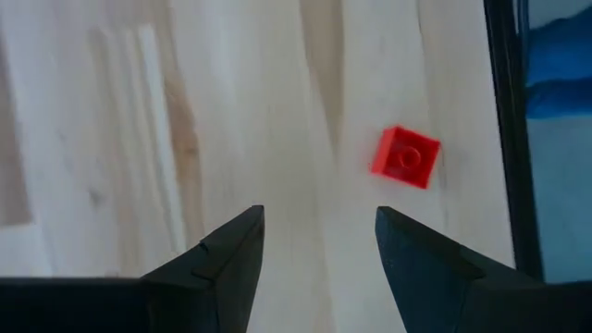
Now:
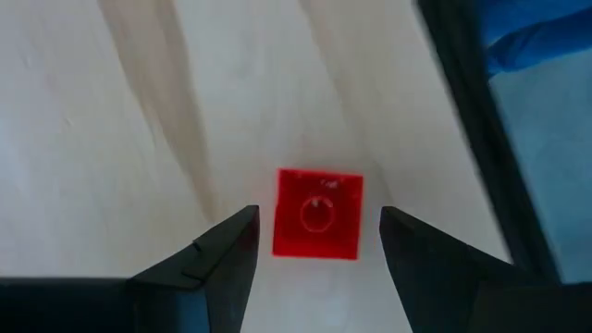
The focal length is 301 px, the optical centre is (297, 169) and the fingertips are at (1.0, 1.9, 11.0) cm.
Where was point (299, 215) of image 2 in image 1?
[399, 156]
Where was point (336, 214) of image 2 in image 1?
[420, 160]
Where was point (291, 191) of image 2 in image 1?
[399, 141]
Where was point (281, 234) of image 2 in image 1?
[388, 164]
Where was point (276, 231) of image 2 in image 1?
[387, 161]
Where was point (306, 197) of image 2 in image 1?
[406, 147]
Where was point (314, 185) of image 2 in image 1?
[412, 141]
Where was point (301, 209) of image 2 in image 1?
[401, 153]
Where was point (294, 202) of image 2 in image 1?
[399, 148]
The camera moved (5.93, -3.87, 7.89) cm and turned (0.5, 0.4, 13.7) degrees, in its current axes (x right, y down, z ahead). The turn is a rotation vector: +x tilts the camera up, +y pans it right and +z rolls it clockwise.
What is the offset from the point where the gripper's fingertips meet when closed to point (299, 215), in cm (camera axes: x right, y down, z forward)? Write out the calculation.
In image 1: (399, 156)
Lens distortion: small
Corrected for the turn = (399, 156) rotated by (-0.5, -0.4, -13.7) degrees = (391, 135)
Disparity in x = 391 - 299 = 92 px
Pixels from centre = 391 - 297 = 94 px
Depth = (focal length × move right - pixels from centre × move ahead) / disparity = (301 × 5.93 - 94 × 7.89) / 92 = (1784.93 - 741.66) / 92 = 1043.27 / 92 = 11.3 cm
Right of the camera = (x - centre x) × depth / focal length = (299 - 297) × 11.3 / 301 = 0.1 cm
Down from the camera = (y - centre y) × depth / focal length = (215 - 169) × 11.3 / 301 = 1.7 cm
From the fingertips = (right, down, depth) - fingertips = (0.1, 1.7, 11.3) - (1.0, 1.9, 11.0) = (-0.9, -0.2, 0.3) cm
Would the fingertips close on that exact spot? yes
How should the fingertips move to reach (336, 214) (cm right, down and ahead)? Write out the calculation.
In image 1: (420, 160)
Lens distortion: small
Corrected for the turn = (420, 160) rotated by (-0.5, -0.4, -13.7) degrees = (412, 134)
Disparity in y = 134 - 214 = -80 px
Pixels from centre = 134 - 169 = -35 px
Depth = (focal length × move down - pixels from centre × move ahead) / disparity = (301 × (-3.87) - (-35) × 7.89) / (-80) = (-1164.87 - (-276.15)) / (-80) = -888.72 / (-80) = 11.1 cm
Right of the camera = (x - centre x) × depth / focal length = (336 - 297) × 11.1 / 301 = 1.4 cm
Down from the camera = (y - centre y) × depth / focal length = (214 - 169) × 11.1 / 301 = 1.7 cm
From the fingertips = (right, down, depth) - fingertips = (1.4, 1.7, 11.1) - (1.0, 1.9, 11.0) = (0.4, -0.2, 0.1) cm
Would the fingertips close on that exact spot? yes
